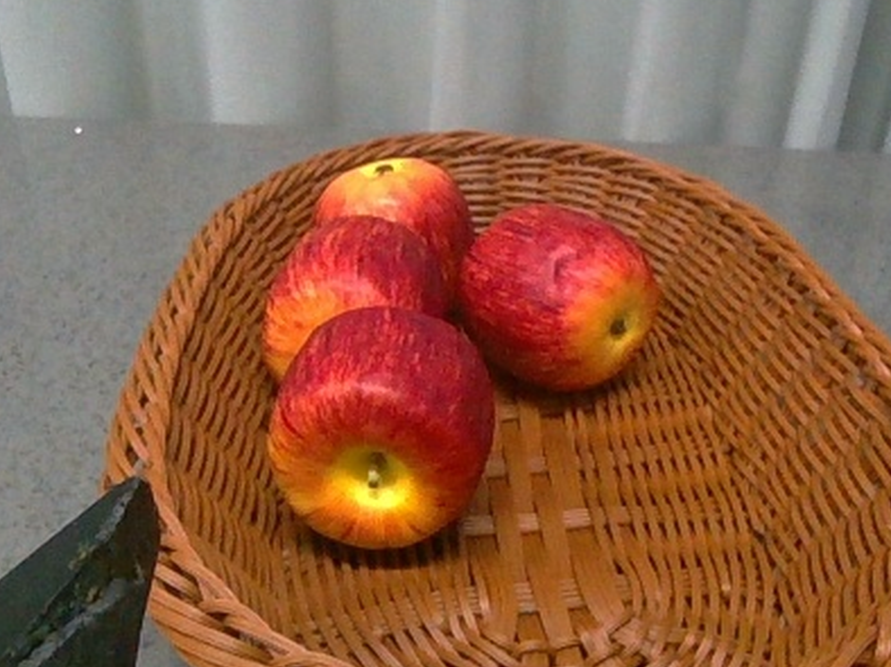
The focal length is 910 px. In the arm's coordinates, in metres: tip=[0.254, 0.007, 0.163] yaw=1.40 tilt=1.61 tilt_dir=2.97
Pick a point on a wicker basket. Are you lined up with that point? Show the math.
Wicker basket: at (733, 654)
Going straight down, the gripper lands: below the picture
Gap right in the picture ≈ 0.076 m
Gap up in the picture ≈ 0.093 m
Picture right, in the arm's axes = (cos(yaw), sin(yaw)) = (cos(1.40), sin(1.40)) = (0.170, 0.985)
Picture up, in the arm's axes = (-sin(yaw), cos(yaw)) = (-0.985, 0.170)
Move = gap right × picture right + gap up × picture up = 0.076 × (0.170, 0.985) + 0.093 × (-0.985, 0.170) = (-0.079, 0.091) m
New position = tip + move = (0.254, 0.007) + (-0.079, 0.091) = (0.175, 0.098) m
Length of the move = √((-0.079)² + 0.091²) = 0.121 m
Lined up (within 0.02 m)? 0.121 ≥ 0.02, so no
